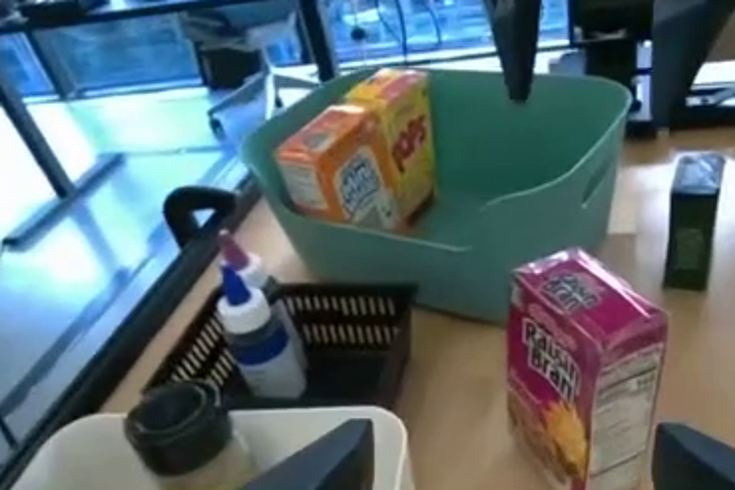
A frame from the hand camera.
the pink box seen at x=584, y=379 forward offset from the fingertips along the gripper's pointing direction: 17 cm
the pink box L/R of the jaws: right
